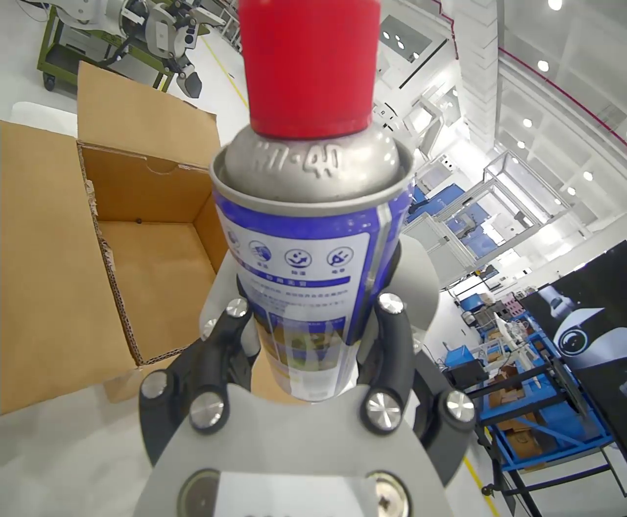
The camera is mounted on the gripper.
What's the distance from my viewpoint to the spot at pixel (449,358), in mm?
2761 mm from the camera.
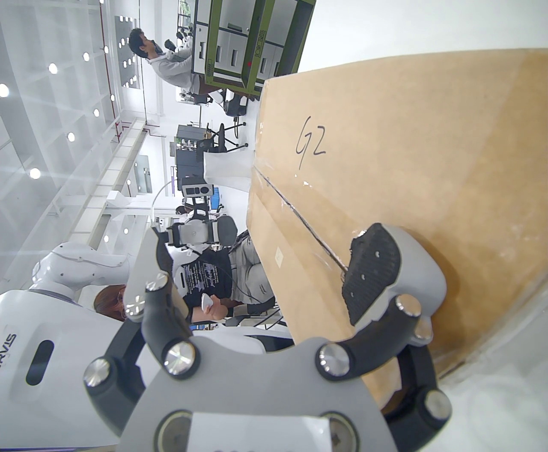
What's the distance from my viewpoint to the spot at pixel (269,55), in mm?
1593 mm from the camera.
